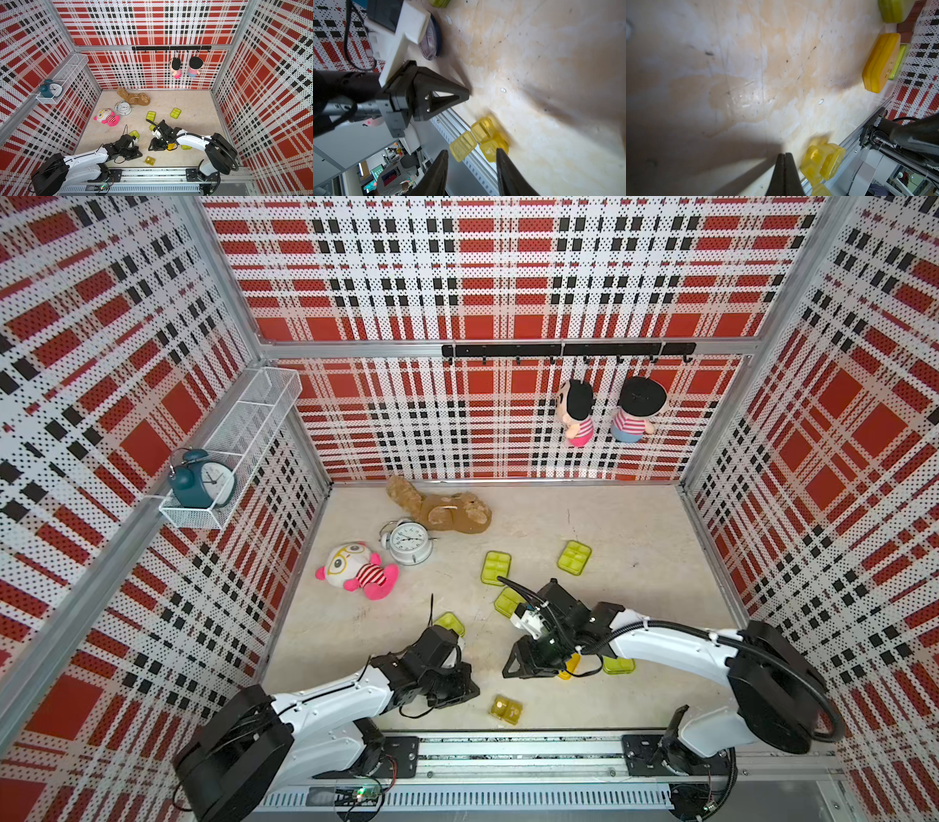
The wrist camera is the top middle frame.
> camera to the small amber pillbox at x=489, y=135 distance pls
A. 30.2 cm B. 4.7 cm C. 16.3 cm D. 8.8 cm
C. 16.3 cm
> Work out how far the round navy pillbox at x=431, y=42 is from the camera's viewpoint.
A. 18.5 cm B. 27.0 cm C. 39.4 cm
A. 18.5 cm
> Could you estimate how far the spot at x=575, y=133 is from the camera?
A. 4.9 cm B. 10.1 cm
B. 10.1 cm
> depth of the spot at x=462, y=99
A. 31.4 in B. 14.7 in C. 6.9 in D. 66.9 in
C. 6.9 in
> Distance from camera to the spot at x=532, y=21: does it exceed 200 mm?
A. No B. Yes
A. No
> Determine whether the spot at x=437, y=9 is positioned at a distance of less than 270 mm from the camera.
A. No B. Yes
B. Yes
